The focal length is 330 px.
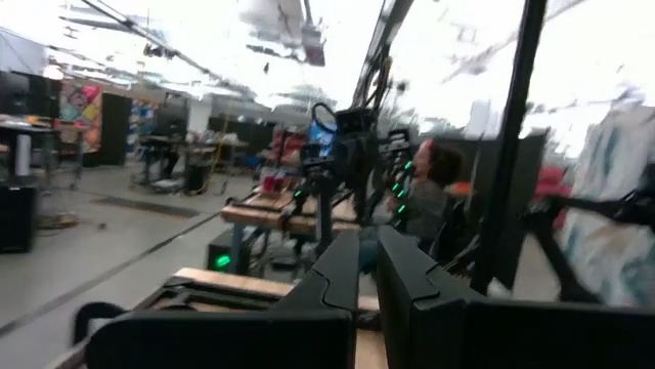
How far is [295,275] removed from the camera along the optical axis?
2.830 m

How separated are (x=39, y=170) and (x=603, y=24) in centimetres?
618.0

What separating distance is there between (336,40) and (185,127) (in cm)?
279.1

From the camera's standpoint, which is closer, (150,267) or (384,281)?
(384,281)

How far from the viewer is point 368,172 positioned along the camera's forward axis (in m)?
0.533

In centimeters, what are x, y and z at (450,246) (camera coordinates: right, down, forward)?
(85.5, 41.8, 233.2)

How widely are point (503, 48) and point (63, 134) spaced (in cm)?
626.1

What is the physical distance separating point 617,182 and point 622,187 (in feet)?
0.168

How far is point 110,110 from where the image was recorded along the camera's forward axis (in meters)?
5.297

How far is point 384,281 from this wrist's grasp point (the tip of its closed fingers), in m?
0.029

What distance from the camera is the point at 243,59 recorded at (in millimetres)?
5256

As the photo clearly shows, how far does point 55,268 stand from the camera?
2.679 m

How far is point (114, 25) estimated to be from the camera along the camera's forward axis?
4855 millimetres

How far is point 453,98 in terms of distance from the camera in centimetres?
501.1

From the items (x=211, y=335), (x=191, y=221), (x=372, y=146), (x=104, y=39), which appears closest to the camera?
(x=211, y=335)

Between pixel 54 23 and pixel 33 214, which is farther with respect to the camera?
pixel 54 23

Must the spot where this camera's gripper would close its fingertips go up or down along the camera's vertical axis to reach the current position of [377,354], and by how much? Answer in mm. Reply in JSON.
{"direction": "down", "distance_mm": 331}

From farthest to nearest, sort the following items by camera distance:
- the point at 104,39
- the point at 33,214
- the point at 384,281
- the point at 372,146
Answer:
the point at 104,39 > the point at 33,214 > the point at 372,146 > the point at 384,281

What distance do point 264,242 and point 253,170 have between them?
115.48 inches

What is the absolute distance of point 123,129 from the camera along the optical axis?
17.498 ft

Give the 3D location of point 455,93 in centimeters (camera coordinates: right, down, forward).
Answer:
(190.7, -140.8, 498.0)

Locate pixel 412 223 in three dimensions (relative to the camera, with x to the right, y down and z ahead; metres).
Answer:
(0.530, 0.233, 2.106)

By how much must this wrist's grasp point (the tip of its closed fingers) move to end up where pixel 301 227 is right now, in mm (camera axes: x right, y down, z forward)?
(-162, 195, 1684)

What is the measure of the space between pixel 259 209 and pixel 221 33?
167.26 inches

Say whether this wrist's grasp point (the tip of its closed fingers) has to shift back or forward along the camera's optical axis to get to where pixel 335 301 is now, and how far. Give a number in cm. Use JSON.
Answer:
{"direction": "back", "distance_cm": 4.9}

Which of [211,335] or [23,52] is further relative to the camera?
[23,52]

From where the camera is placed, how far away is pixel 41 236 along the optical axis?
127.41 inches
